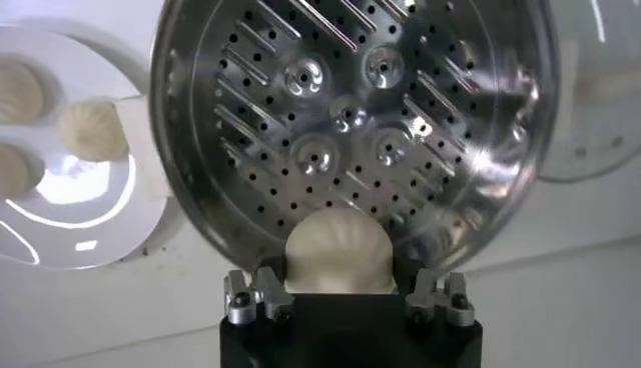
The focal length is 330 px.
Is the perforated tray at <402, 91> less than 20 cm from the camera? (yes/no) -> No
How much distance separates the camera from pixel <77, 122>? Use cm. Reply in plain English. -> In camera coordinates, pixel <77, 122> has a depth of 42 cm.
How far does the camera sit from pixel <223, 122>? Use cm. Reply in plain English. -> From the look of it, pixel <223, 122> is 29 cm from the camera.
